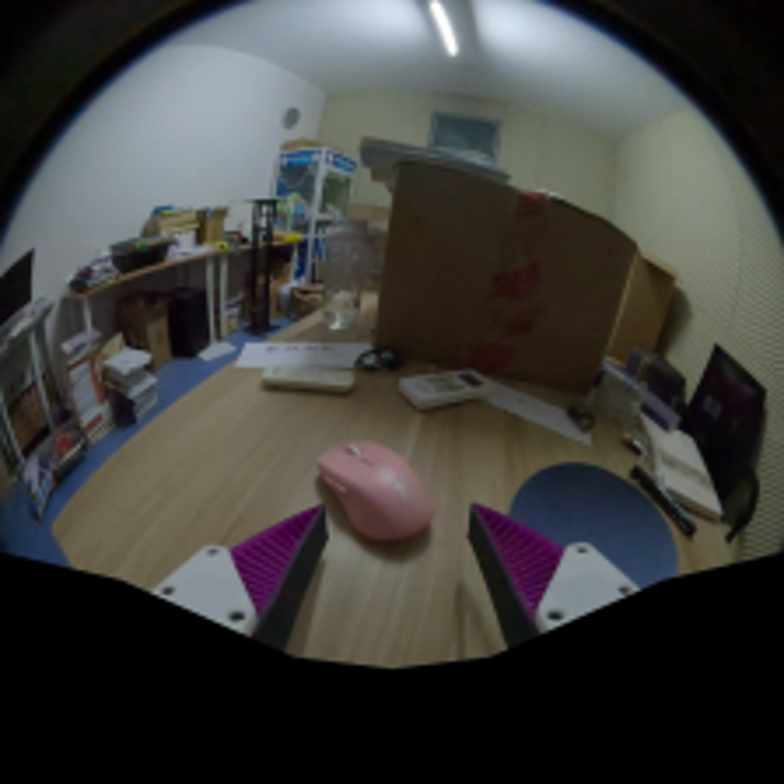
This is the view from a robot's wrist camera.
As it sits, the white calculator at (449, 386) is 19 millimeters tall.
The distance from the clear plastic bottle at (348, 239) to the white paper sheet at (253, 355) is 260 millimeters.
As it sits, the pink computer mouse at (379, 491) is 36 millimeters tall.
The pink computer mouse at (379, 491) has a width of 62 millimeters.
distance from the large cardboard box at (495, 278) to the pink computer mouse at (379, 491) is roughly 353 millimeters
